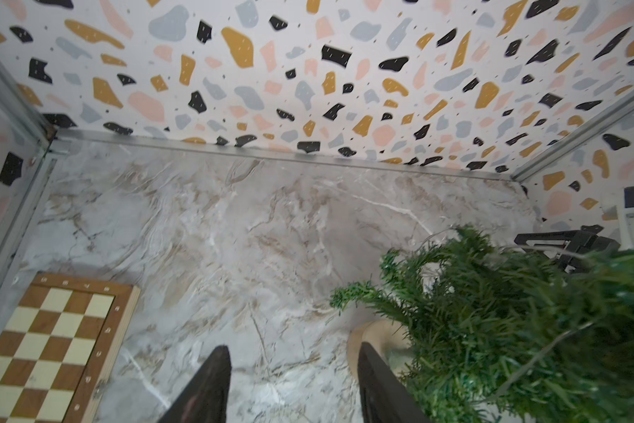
**vertical offset, wrist-cam image, gripper line to the wooden chessboard at 44,372
Answer in a sentence.**
In the tool frame, the wooden chessboard at 44,372's up/down displacement from the approach line is 18.3 cm down.

**What is the lateral distance, with direction, from the gripper tips to the wooden chessboard at 44,372? Answer in a sentence.**
The lateral move that lines the hand up with the wooden chessboard at 44,372 is 29.2 cm left.

**Robot self-check: advance 8 cm in gripper direction; still short of the wooden chessboard at 44,372? Reply YES or NO.**
YES.

